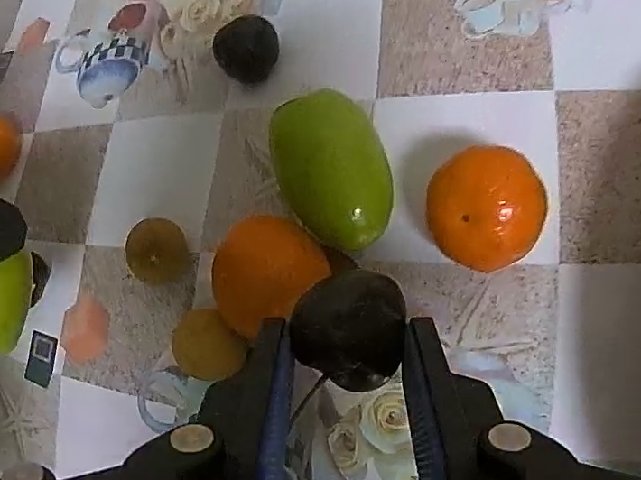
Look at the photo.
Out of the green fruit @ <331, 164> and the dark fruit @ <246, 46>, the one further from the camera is the dark fruit.
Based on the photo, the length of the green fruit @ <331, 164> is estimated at 5.2cm.
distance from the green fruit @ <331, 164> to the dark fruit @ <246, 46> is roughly 7.5cm
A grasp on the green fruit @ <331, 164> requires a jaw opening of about 3.5cm.
